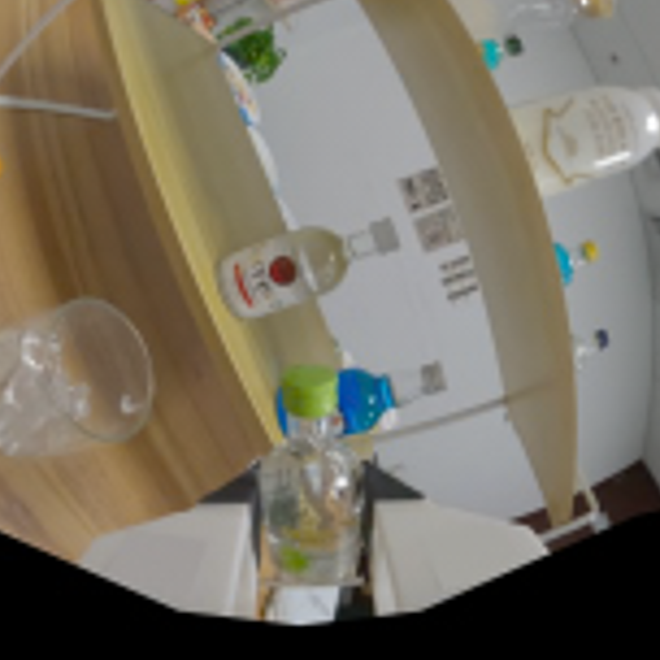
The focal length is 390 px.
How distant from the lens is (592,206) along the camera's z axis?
1.71m

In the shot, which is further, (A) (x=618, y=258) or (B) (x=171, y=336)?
(A) (x=618, y=258)

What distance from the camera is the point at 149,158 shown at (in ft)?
0.54

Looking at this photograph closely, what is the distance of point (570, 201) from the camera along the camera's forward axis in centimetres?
172.8

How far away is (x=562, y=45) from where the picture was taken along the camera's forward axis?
1.39 metres

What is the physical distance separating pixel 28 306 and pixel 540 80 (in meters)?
2.34

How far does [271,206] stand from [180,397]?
21.8 centimetres

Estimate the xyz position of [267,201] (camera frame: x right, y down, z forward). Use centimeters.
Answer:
(-5.6, -11.5, 32.4)

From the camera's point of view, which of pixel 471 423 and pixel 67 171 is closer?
pixel 67 171

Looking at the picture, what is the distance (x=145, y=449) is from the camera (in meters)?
0.30

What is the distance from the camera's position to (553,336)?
164 mm

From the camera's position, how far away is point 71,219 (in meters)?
0.28

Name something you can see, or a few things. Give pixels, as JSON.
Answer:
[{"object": "clear bottle", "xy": [310, 497]}]

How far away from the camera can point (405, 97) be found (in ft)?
5.49

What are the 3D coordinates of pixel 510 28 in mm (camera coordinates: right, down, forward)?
(108, -163, 142)

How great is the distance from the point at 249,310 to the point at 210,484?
0.865 feet

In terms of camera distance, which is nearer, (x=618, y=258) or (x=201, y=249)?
(x=201, y=249)

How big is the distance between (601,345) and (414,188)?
173.2cm
